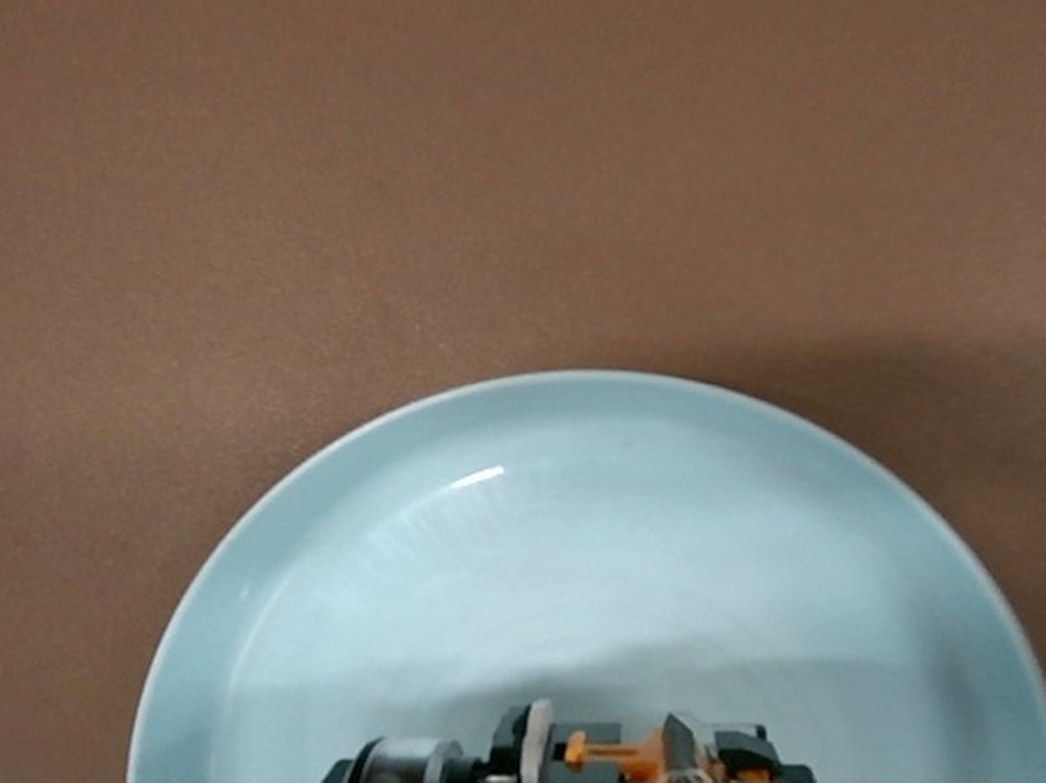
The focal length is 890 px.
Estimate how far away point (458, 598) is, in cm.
18.4
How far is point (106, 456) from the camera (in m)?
0.188
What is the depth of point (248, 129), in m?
0.181
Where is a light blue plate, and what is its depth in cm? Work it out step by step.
Position in the image: (632, 548)
Edges: (167, 634), (1031, 655)
Span in the image = √((1031 − 167)² + (655 − 634)²) = 864 px
True span ≈ 16.7 cm
Depth = focal length × true span ÷ span in the image = 890 × 16.7 ÷ 864 = 17.2 cm
